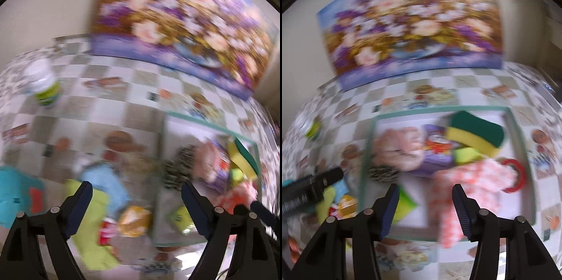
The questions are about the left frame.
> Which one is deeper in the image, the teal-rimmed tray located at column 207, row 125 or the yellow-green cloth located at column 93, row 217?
I'd go with the teal-rimmed tray.
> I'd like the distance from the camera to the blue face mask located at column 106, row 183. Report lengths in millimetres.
The blue face mask located at column 106, row 183 sits about 183 millimetres away.
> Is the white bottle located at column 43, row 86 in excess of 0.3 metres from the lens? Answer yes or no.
no
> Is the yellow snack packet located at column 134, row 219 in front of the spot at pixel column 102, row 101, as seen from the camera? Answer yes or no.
yes
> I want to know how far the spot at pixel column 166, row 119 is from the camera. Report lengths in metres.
The spot at pixel column 166, row 119 sits about 0.235 metres away.
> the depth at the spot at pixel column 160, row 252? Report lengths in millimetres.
I'd estimate 164 millimetres.
